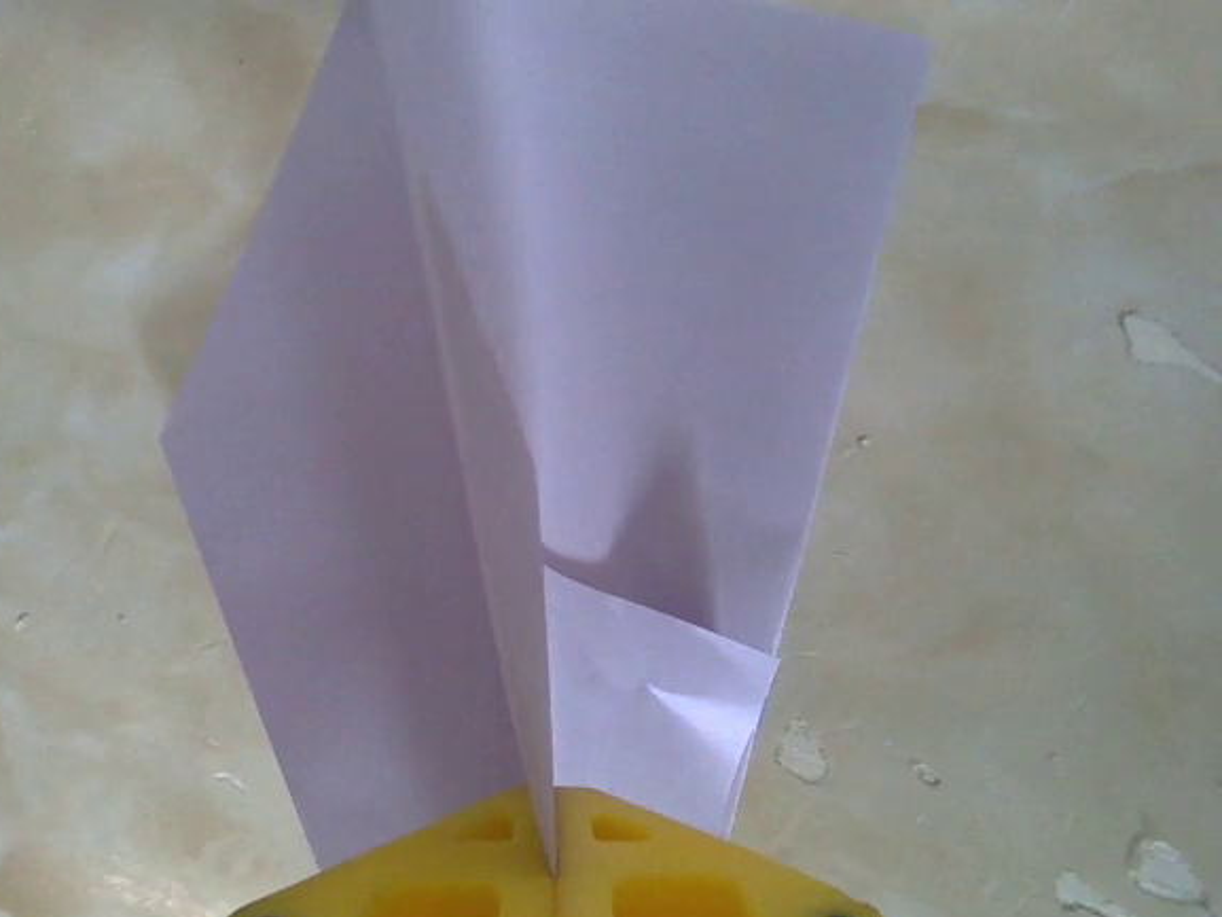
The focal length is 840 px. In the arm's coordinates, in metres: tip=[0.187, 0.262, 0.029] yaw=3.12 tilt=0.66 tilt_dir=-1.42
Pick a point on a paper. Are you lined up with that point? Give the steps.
Paper: pixel (498, 433)
Going straight down, the gripper lands at: (571, 803)
Offset right in the picture: about -0.010 m
Offset up in the picture: about 0.054 m
Picture right, in the arm's axes = (cos(yaw), sin(yaw)) = (cos(3.12), sin(3.12)) = (-1.000, 0.022)
Picture up, in the arm's axes = (-sin(yaw), cos(yaw)) = (-0.022, -1.000)
Move = offset right * picture right + offset up * picture up = -0.010 * (-1.000, 0.022) + 0.054 * (-0.022, -1.000) = (0.009, -0.054) m
Target = tip + move = (0.187, 0.262) + (0.009, -0.054) = (0.196, 0.208) m
Distance to move = sqrt(0.009^2 + (-0.054)^2) = 0.055 m
Lined up (within 0.02 m)? 0.055 >= 0.02, so no
